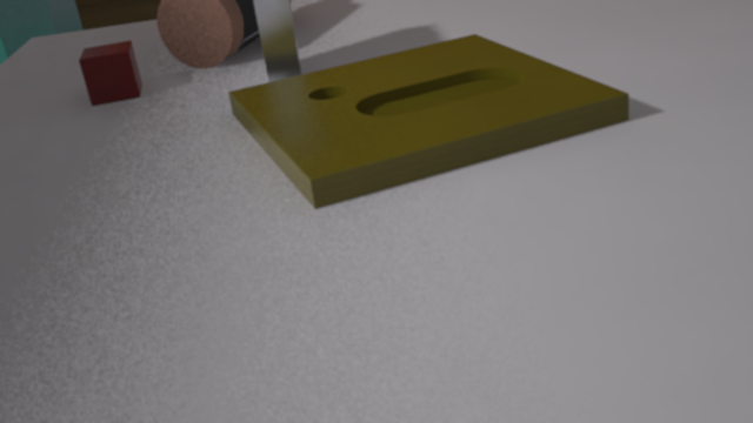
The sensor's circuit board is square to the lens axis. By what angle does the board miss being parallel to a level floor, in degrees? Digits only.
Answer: 65
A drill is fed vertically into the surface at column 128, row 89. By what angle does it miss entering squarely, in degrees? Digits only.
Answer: 90
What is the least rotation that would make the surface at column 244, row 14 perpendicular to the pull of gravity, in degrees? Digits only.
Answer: 85
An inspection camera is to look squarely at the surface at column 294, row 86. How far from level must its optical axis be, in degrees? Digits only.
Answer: 90
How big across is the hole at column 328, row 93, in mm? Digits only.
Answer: 19
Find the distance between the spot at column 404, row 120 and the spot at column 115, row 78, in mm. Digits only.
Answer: 200
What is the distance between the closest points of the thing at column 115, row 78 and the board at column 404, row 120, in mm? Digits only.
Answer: 79
